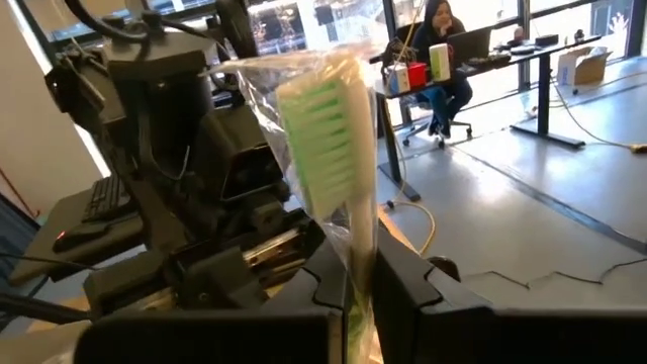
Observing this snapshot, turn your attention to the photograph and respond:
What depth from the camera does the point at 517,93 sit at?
4.10 meters

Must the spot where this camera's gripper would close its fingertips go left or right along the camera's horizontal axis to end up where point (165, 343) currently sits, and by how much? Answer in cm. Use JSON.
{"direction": "left", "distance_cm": 2.8}

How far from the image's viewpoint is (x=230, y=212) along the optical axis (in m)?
0.20

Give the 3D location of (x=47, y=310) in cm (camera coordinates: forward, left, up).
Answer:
(53.4, 46.7, -21.3)

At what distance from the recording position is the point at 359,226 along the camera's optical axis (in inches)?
3.16

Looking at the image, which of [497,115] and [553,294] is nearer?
[553,294]

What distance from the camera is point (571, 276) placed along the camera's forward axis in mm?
1509

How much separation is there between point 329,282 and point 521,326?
0.04 meters

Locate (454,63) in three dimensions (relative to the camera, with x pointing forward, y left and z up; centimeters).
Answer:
(231.9, -88.8, 84.5)

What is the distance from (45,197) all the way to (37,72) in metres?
1.14

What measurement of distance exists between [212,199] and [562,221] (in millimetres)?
2198

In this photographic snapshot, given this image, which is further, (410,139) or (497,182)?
(410,139)

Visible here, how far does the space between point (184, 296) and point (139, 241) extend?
0.77 meters

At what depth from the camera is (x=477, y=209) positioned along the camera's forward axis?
2.17 metres

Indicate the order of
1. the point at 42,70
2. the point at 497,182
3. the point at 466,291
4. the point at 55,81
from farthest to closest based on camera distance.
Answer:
the point at 42,70, the point at 497,182, the point at 55,81, the point at 466,291

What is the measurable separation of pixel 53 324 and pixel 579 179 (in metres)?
2.75

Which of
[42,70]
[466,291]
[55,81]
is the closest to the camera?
[466,291]

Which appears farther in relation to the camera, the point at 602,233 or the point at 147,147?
the point at 602,233

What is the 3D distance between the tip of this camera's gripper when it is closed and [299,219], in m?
0.12

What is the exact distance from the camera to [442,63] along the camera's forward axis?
2.14m

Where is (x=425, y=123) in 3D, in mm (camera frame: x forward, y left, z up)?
(3610, -1053, 641)

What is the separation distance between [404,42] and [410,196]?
1252mm

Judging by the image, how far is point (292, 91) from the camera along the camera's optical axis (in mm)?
69

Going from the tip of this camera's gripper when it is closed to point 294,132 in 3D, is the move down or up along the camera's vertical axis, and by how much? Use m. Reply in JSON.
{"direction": "up", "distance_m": 0.029}

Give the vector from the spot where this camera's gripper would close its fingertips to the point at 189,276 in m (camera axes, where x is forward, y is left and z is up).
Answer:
(0.056, 0.082, -0.030)

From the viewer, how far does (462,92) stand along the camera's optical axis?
2988 millimetres

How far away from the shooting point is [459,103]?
3060 mm
